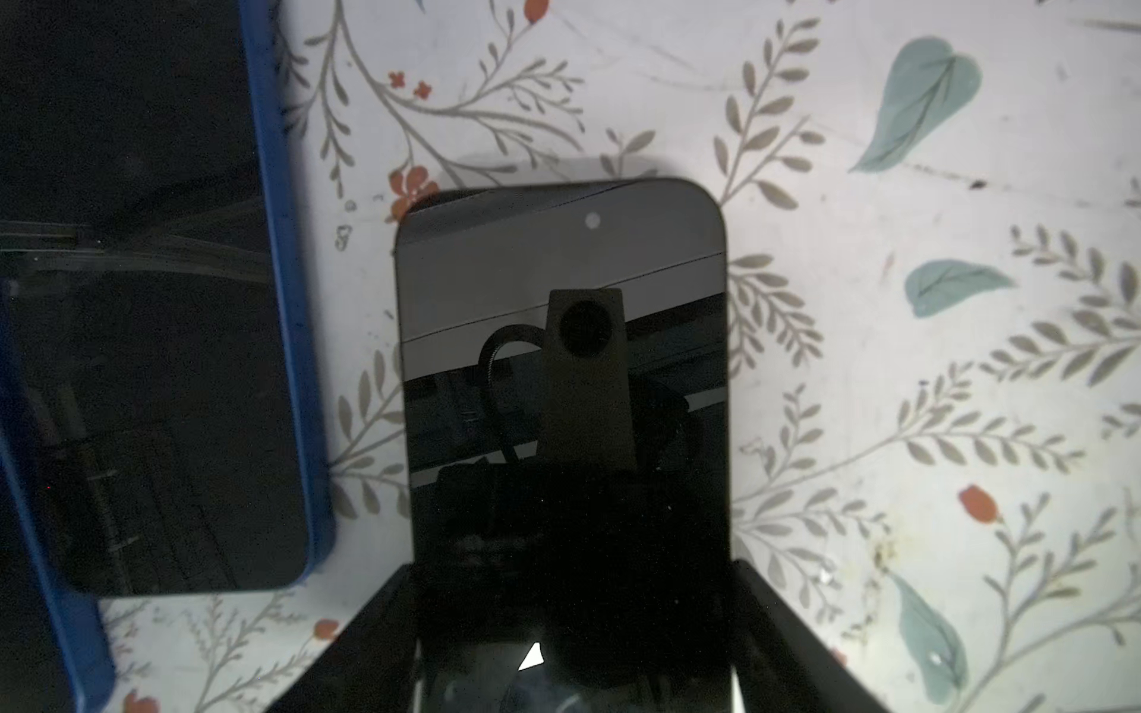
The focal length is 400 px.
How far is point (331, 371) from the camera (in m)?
0.100
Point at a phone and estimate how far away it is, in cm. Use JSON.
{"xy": [560, 288], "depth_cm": 8.7}
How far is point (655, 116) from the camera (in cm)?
9.2
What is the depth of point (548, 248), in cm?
8.6
